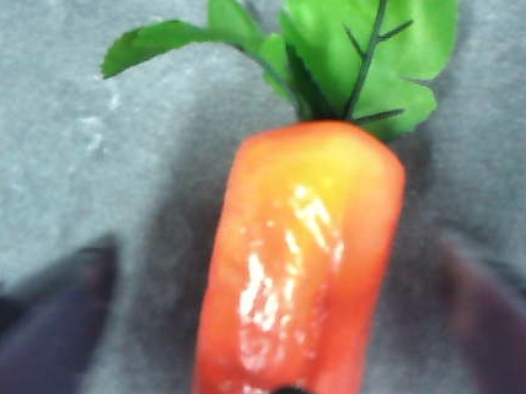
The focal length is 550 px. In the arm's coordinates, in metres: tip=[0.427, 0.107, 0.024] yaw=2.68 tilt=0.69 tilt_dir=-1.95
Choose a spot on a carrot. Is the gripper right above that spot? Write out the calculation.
Carrot: pixel (296, 252)
Spot straight below the gripper: (280, 245)
Offset right in the picture ≈ 0.004 m
Offset up in the picture ≈ -0.004 m
Picture right, in the arm's axes = (cos(yaw), sin(yaw)) = (cos(2.68), sin(2.68)) = (-0.895, 0.445)
Picture up, in the arm's axes = (-sin(yaw), cos(yaw)) = (-0.445, -0.895)
Move = offset right × picture right + offset up × picture up = 0.004 × (-0.895, 0.445) + (-0.004) × (-0.445, -0.895) = (-0.002, 0.005) m
Goal = tip + move = (0.427, 0.107) + (-0.002, 0.005) = (0.425, 0.112) m
Length of the move = √((-0.002)² + 0.005²) = 0.005 m
Lined up (within 0.02 m)? 0.005 < 0.02, so yes
